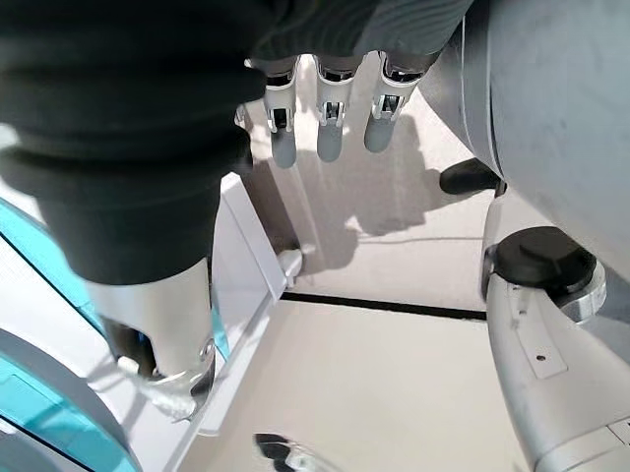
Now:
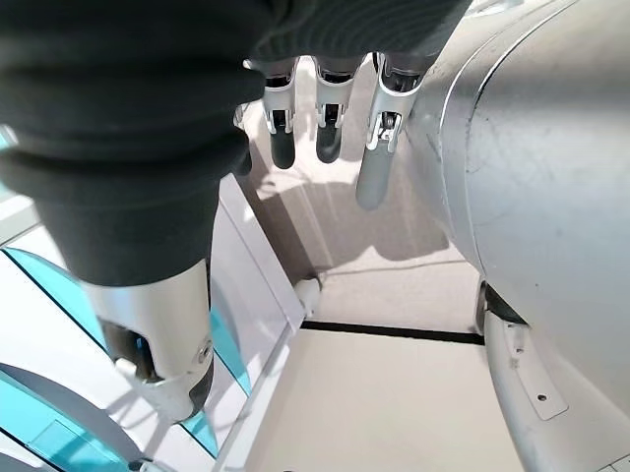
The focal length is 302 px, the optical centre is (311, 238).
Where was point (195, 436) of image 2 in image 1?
hidden
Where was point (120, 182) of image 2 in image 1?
on the gripper
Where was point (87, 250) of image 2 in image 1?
on the gripper
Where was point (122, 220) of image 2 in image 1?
on the gripper
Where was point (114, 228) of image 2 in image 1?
on the gripper
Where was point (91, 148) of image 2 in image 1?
on the gripper
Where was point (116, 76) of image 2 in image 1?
on the gripper
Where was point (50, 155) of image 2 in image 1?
on the gripper
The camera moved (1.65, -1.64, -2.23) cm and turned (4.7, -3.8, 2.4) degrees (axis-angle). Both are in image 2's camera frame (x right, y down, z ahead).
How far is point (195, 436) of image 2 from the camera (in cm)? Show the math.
In image 1: hidden, so can't triangulate
Depth ≈ 53.7 cm
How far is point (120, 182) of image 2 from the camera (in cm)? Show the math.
In image 1: it moves with the camera, so can't triangulate
Depth ≈ 4.8 cm
